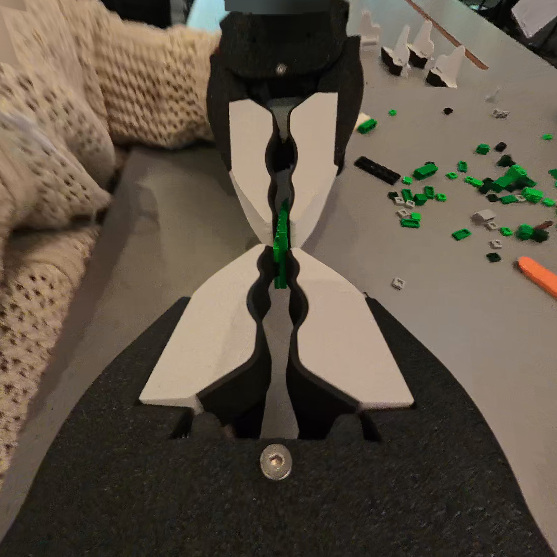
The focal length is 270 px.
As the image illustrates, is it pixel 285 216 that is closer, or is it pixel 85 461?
pixel 85 461

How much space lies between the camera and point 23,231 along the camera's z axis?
18.7cm

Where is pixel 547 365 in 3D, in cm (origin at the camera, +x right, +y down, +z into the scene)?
(18.6, 5.9, 19.0)

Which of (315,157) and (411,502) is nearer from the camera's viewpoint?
(411,502)

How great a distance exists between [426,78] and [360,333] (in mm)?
598

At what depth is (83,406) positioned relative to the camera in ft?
0.205

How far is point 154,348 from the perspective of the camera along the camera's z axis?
7.6 centimetres

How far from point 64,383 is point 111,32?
311mm

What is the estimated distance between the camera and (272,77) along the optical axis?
15.3 cm

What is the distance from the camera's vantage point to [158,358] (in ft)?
0.241

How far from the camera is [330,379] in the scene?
6.9 centimetres

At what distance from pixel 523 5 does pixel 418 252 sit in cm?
340.7

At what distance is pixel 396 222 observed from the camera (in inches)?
9.97

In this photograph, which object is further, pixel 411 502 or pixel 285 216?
pixel 285 216

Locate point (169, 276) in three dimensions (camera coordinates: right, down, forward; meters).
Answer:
(-0.082, -0.002, 0.208)

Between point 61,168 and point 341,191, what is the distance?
0.221 meters

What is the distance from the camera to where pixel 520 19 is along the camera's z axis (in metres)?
2.172

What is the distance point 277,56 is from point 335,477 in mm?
190

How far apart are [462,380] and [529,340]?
0.067 meters

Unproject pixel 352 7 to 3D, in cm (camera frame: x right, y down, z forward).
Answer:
(19.1, -70.4, 69.0)

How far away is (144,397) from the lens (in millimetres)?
65
